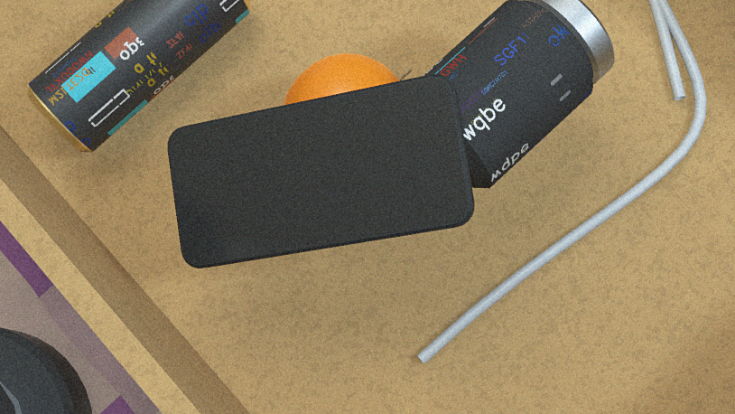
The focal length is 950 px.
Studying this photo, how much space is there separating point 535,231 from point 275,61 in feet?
0.616

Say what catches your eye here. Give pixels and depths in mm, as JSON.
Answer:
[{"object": "phone", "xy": [321, 174], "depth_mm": 460}, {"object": "can", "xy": [134, 56], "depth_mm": 535}, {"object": "jar", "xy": [524, 75], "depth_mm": 456}]

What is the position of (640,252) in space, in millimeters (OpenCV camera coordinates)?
(155, 26, 539)

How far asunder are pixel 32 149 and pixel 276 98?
153 millimetres

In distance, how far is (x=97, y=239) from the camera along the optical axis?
55.8 centimetres

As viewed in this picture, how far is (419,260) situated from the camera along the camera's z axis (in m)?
0.548

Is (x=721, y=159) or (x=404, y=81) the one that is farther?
(x=721, y=159)

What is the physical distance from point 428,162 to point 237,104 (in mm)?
175

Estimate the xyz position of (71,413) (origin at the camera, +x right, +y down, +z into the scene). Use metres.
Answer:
(-0.161, 0.112, 0.514)

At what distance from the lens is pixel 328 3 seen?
23.11 inches

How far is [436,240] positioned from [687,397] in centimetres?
16.2

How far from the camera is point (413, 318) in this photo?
0.541 m

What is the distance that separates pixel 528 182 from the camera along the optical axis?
1.814ft

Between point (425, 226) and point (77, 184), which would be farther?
point (77, 184)

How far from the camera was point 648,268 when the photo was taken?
1.762ft

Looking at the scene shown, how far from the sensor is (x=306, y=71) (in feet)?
1.684

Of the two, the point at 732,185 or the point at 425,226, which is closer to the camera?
the point at 425,226

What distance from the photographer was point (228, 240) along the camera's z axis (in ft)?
1.550
